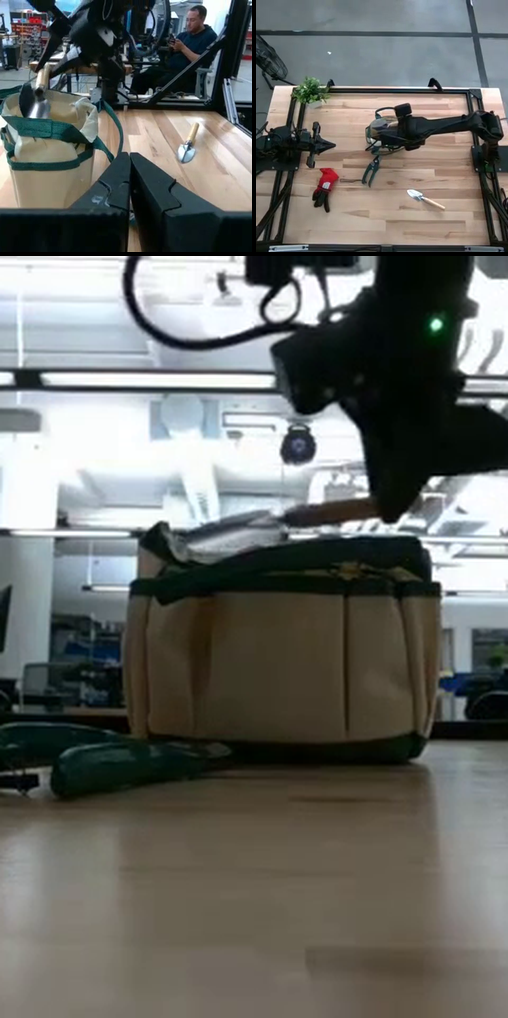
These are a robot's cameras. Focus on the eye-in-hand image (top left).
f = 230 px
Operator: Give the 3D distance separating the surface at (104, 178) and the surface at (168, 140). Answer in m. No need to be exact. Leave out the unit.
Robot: 0.51
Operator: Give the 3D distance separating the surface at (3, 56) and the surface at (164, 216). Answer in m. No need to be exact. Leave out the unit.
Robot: 4.42
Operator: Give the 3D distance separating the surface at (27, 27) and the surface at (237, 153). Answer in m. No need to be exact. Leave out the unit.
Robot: 4.22
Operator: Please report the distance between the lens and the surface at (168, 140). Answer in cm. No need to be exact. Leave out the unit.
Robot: 57
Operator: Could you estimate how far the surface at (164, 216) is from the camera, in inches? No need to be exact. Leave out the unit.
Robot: 2
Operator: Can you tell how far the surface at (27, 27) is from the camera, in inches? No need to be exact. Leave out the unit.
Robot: 150
